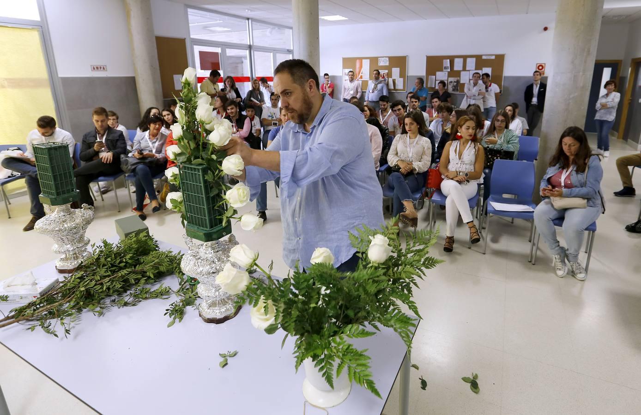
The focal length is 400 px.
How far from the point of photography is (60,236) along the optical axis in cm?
194

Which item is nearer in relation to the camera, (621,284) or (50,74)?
(621,284)

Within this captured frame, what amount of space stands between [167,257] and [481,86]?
1055 centimetres

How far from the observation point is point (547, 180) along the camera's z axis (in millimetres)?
3756

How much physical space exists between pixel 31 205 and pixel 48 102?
2203mm

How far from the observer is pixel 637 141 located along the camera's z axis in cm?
953

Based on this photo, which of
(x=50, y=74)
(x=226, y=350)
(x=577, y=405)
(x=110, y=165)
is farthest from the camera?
(x=50, y=74)

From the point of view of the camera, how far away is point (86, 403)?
1212 millimetres

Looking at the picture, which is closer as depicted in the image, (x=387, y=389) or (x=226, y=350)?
(x=387, y=389)

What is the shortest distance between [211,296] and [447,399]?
147cm

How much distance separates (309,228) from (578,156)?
2.93m

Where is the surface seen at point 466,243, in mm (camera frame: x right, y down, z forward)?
(1554, 385, 4254)

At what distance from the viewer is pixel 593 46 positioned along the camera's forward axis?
14.5ft

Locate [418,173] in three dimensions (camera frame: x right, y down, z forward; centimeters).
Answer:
(110, -39, 449)

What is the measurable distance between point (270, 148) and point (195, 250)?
72 centimetres

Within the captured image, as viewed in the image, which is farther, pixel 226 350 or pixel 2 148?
pixel 2 148

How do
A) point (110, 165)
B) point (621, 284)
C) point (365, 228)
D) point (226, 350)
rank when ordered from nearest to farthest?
point (365, 228) < point (226, 350) < point (621, 284) < point (110, 165)

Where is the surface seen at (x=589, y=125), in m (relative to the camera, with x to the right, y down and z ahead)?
(8.32, -2.54, 12.38)

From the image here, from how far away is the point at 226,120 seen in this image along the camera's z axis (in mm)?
1363

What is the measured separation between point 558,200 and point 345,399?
3167 mm

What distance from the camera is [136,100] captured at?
757 cm

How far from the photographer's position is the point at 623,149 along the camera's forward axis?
943cm

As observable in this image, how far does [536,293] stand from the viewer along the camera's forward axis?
3275mm
